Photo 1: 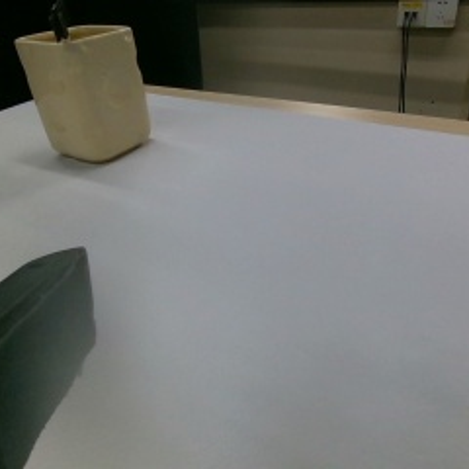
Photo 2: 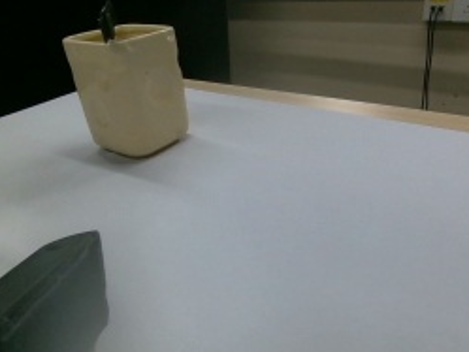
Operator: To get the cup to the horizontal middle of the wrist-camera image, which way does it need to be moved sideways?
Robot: Right.
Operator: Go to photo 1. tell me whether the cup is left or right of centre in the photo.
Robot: Left.
